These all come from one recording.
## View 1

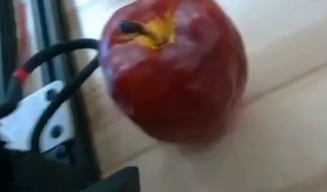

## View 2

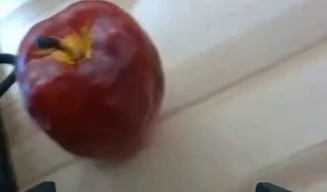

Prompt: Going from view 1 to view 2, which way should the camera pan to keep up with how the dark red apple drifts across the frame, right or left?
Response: Left.

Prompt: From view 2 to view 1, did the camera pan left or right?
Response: Left.

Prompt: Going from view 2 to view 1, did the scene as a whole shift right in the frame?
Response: Yes.

